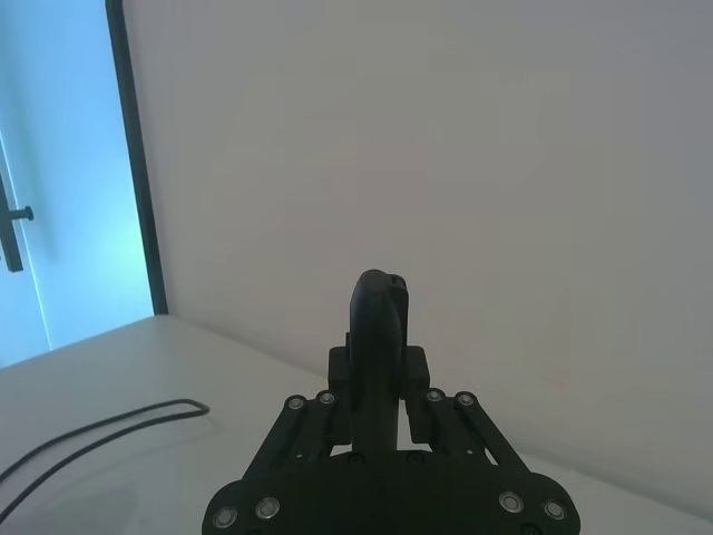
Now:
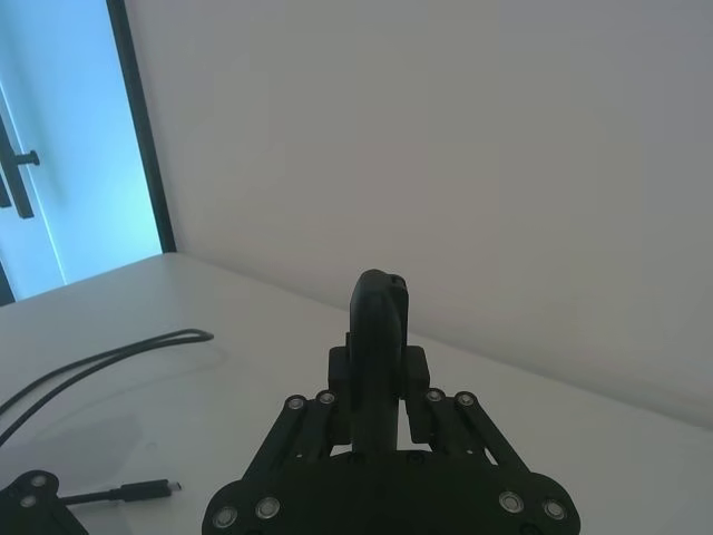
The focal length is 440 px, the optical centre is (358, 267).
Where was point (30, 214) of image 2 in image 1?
[19, 268]
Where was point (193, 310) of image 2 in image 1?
[186, 377]
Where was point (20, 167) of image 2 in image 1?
[14, 222]
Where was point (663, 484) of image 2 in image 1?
out of view
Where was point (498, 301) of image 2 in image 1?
[474, 376]
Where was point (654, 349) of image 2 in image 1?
[612, 425]
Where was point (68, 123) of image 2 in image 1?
[68, 184]
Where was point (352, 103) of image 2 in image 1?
[343, 192]
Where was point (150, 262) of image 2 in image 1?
[143, 324]
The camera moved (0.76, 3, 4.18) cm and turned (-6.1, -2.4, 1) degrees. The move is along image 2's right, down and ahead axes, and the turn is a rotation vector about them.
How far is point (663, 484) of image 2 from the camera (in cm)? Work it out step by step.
In image 1: out of view, so can't triangulate
Depth by eye ≈ 27.5 cm
